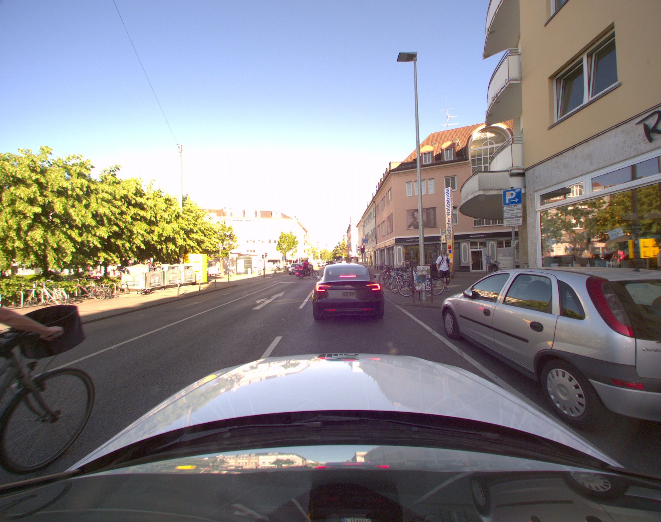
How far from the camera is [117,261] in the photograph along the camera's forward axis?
1303cm

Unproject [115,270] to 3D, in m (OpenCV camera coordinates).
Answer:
(-13.34, 0.64, 15.01)

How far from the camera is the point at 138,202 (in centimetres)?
1445

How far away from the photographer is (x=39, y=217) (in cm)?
1042

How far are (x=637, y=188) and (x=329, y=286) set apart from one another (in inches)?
297

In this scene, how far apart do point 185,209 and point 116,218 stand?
6340mm

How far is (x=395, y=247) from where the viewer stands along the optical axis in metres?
27.3

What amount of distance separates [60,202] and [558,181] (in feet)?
61.2

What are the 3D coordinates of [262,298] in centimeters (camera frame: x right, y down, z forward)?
(-318, 168, 1083)

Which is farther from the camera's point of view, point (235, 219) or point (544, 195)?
point (235, 219)

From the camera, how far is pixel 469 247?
976 inches

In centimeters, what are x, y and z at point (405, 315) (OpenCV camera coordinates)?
(192, 151, 678)

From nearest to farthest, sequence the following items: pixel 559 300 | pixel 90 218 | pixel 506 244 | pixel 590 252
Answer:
1. pixel 559 300
2. pixel 590 252
3. pixel 90 218
4. pixel 506 244

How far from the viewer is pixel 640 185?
540cm

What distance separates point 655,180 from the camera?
515 centimetres

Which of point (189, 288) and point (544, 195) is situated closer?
point (544, 195)

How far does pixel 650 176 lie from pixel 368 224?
42.9 meters

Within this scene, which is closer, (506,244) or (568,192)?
(568,192)

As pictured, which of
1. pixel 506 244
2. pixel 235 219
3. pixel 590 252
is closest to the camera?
pixel 590 252

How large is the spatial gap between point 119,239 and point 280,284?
30.8 feet

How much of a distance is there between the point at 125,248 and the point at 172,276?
291 cm

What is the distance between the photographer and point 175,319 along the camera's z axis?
731cm

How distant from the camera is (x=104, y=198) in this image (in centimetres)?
1289
